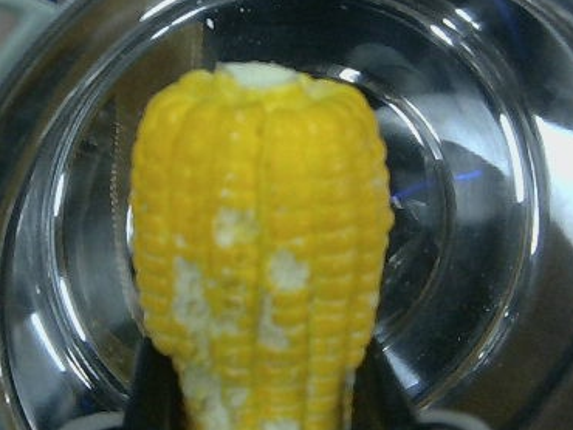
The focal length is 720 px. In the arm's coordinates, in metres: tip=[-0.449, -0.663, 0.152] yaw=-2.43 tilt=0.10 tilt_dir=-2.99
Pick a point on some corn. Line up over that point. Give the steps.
Corn: at (264, 217)
Where the gripper would land: (256, 380)
Offset right in the image ≈ -0.003 m
Offset up in the image ≈ 0.047 m
Image right, in the arm's axes = (cos(yaw), sin(yaw)) = (cos(-2.43), sin(-2.43)) = (-0.757, -0.653)
Image up, in the arm's axes = (-sin(yaw), cos(yaw)) = (0.653, -0.757)
Move = offset right × image right + offset up × image up = -0.003 × (-0.757, -0.653) + 0.047 × (0.653, -0.757) = (0.033, -0.034) m
New position = tip + move = (-0.449, -0.663) + (0.033, -0.034) = (-0.416, -0.697) m
Distance to move = √(0.033² + (-0.034)²) = 0.047 m
Lined up before moving (within 0.02 m)? 0.047 ≥ 0.02, so no
